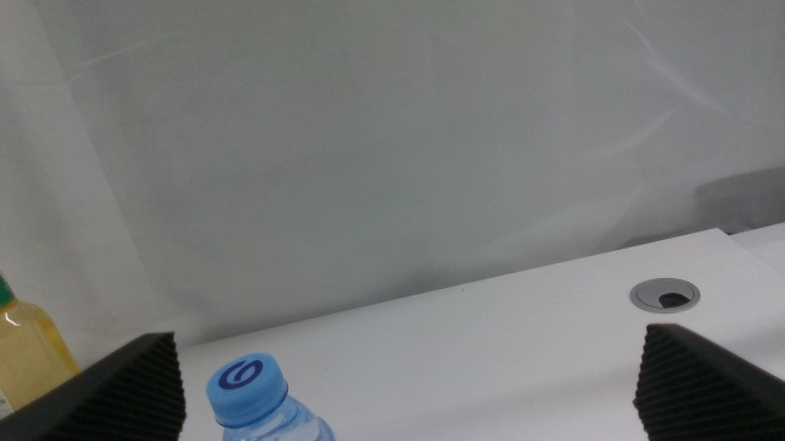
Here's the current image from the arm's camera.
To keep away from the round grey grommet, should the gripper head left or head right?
left
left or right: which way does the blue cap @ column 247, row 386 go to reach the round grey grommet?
right
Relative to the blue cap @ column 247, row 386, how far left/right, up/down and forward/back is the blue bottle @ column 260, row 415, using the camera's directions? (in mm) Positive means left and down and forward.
[-6, +11, -1]
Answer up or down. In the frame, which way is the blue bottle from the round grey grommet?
down
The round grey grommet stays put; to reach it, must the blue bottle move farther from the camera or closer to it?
farther
